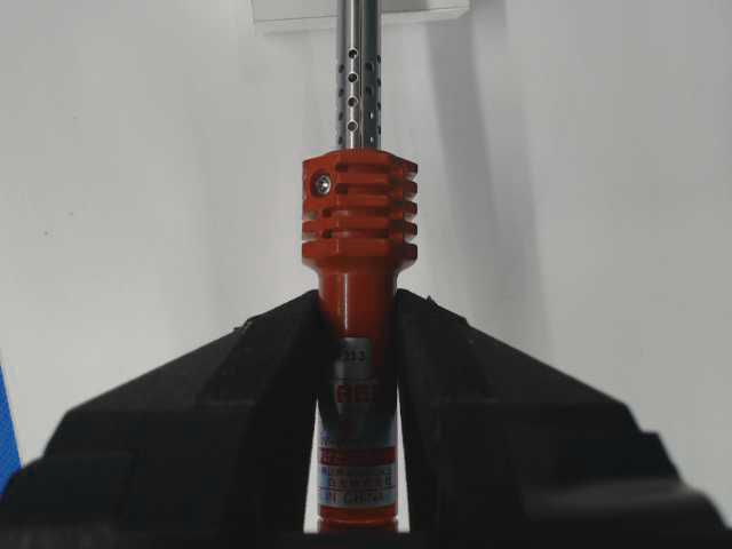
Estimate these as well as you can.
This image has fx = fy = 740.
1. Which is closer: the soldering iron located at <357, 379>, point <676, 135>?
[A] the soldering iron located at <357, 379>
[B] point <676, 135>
A
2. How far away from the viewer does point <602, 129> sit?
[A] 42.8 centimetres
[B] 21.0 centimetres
B
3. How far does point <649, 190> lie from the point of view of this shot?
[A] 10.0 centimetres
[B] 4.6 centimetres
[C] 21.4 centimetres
C
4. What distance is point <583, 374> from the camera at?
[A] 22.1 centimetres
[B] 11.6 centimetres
A
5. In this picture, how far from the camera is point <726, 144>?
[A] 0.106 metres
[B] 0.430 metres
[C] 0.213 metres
C
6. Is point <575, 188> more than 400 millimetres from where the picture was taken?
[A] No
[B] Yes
A
